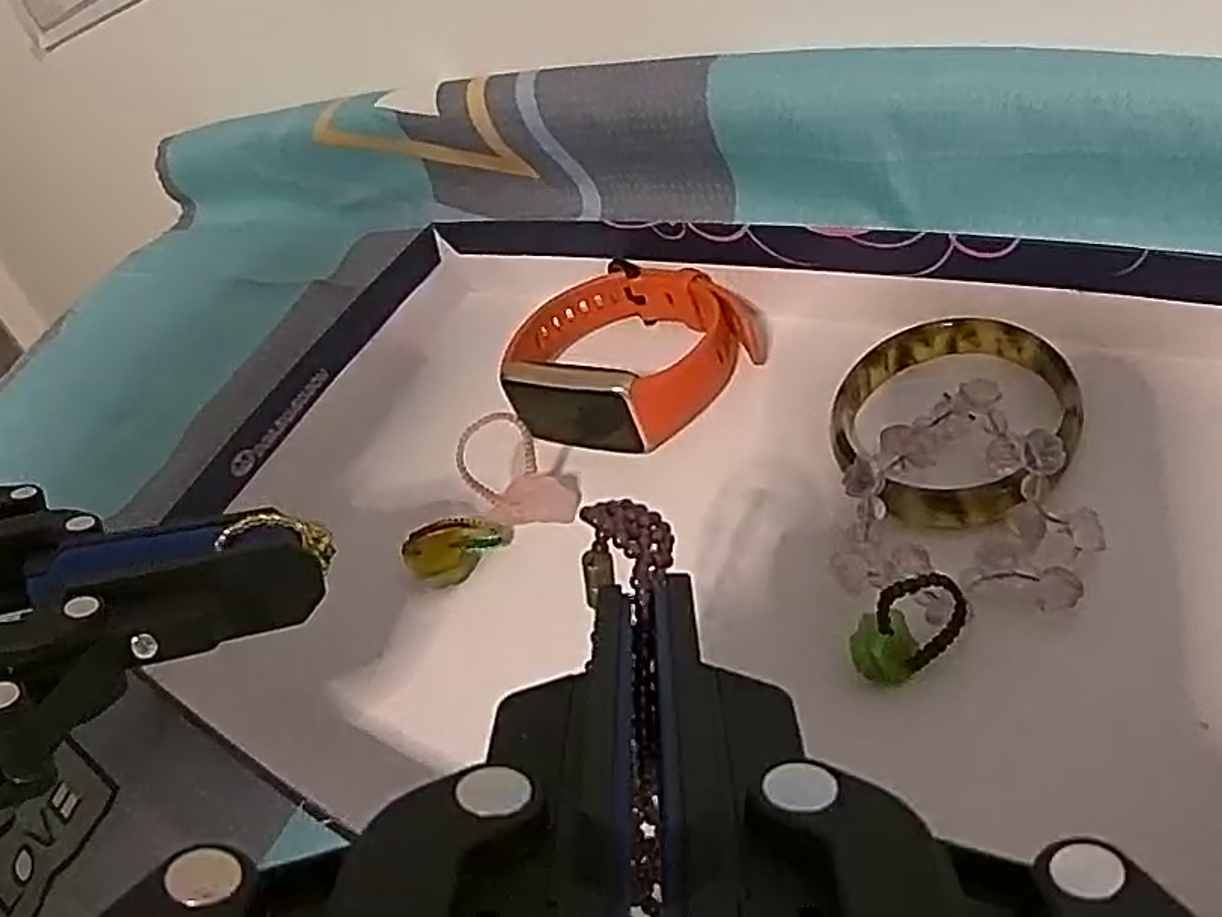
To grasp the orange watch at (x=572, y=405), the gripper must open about 68 millimeters.
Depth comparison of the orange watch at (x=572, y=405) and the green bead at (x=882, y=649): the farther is the orange watch.
